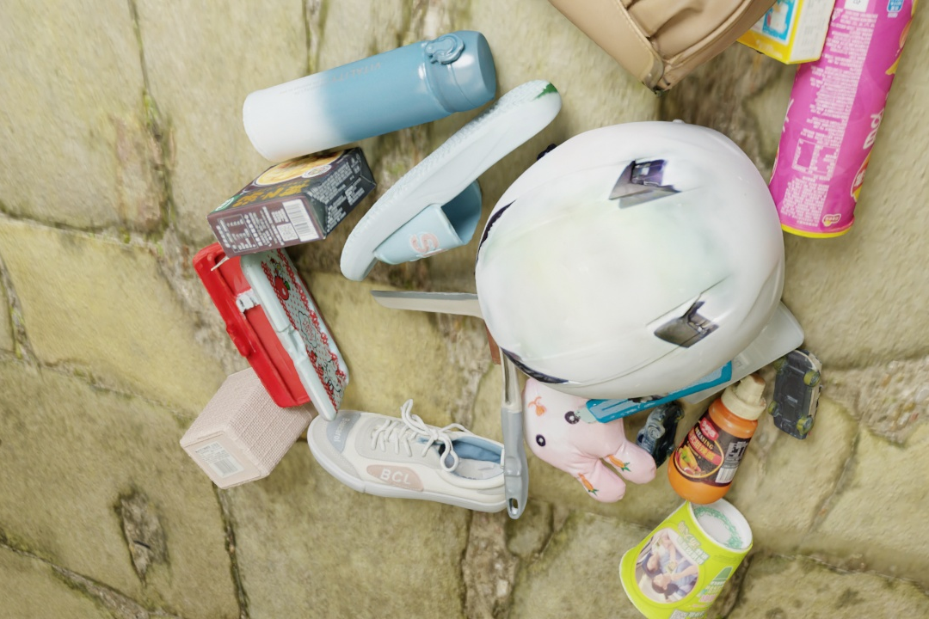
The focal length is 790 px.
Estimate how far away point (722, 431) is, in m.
0.75
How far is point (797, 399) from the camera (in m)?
0.72
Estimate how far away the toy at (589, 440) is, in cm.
80.5
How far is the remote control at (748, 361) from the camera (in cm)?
74.1
